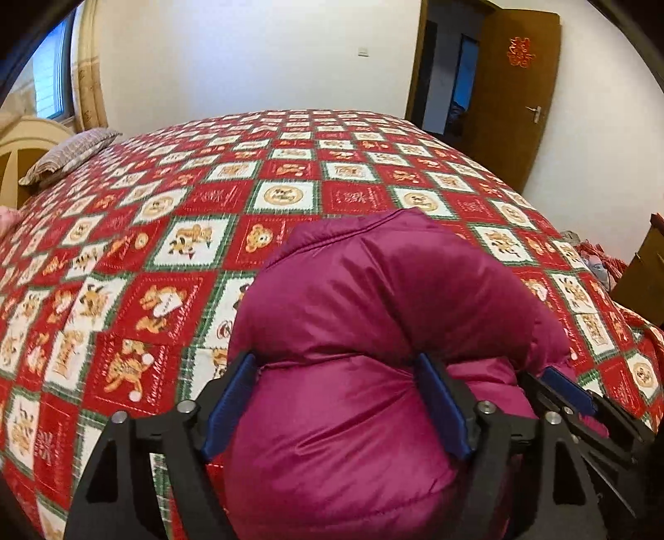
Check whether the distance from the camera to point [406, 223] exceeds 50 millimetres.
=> Yes.
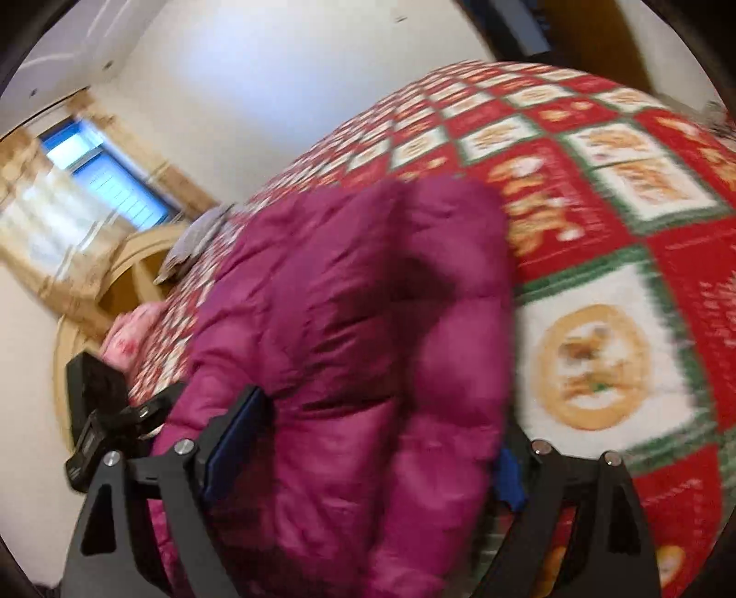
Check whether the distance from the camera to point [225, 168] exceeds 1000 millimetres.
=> Yes.
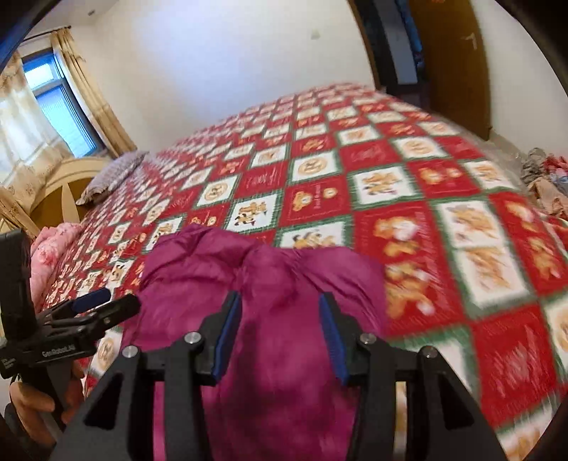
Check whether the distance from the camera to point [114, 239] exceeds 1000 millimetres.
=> No.
